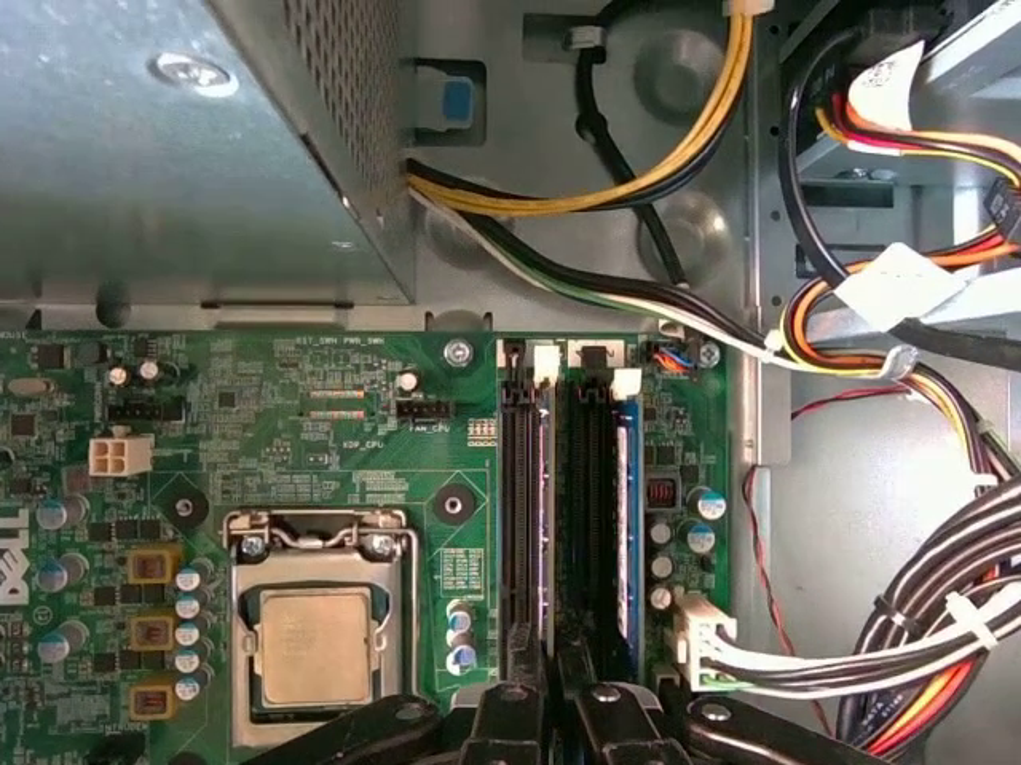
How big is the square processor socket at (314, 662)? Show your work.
True size ~ 3.3 cm
Edges: (314, 588), (314, 706)
Apparent size = 706 - 588 = 118 px
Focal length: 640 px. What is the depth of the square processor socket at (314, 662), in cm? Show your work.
Distance = focal length * true size / apparent size = 640 * 3.3 / 118 = 17.9 cm
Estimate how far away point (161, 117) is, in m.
0.060
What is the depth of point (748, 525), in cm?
19.4
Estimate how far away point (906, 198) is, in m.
0.196
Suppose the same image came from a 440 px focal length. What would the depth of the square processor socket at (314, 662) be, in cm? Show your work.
Distance = focal length * true size / apparent size = 440 * 3.3 / 118 = 12.3 cm
